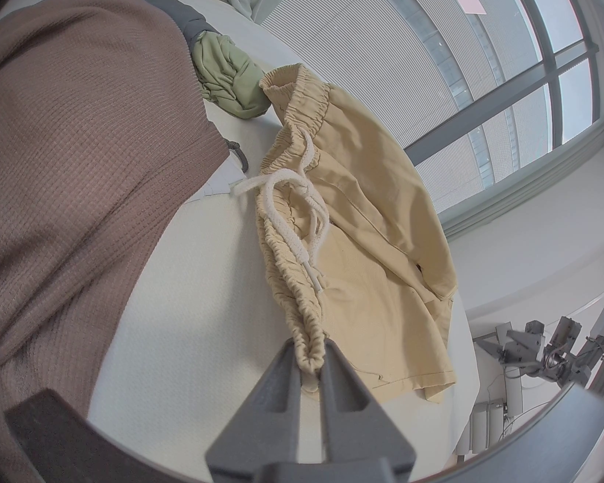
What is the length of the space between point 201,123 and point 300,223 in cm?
10.2

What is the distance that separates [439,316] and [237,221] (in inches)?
12.41

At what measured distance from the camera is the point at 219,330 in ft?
0.30

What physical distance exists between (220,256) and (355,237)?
0.420 ft

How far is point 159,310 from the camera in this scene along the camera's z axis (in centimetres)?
7.5

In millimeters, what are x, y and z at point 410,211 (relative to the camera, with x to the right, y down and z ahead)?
(107, -30, 170)

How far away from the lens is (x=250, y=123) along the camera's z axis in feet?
0.61

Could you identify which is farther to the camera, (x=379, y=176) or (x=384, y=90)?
(x=384, y=90)

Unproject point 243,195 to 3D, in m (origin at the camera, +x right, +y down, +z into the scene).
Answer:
(-0.044, -0.035, 0.138)

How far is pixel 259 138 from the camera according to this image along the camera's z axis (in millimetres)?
184

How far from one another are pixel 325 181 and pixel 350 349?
139 mm

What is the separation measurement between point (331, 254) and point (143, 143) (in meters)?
0.16

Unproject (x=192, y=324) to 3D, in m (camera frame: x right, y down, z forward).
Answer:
(-0.055, 0.042, 0.083)

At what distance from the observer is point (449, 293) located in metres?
0.24

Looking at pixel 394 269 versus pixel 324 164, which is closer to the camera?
pixel 324 164

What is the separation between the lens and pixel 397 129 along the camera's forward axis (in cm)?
112.2

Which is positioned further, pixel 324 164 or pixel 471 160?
pixel 471 160

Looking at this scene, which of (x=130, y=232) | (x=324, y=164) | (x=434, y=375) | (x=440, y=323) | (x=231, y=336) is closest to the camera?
(x=130, y=232)

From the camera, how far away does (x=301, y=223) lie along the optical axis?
0.14 metres

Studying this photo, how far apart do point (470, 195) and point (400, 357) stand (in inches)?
77.99

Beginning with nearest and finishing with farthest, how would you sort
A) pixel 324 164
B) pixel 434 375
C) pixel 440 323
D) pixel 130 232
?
1. pixel 130 232
2. pixel 324 164
3. pixel 434 375
4. pixel 440 323

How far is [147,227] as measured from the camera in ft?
0.25

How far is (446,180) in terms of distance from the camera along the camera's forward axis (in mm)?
1311
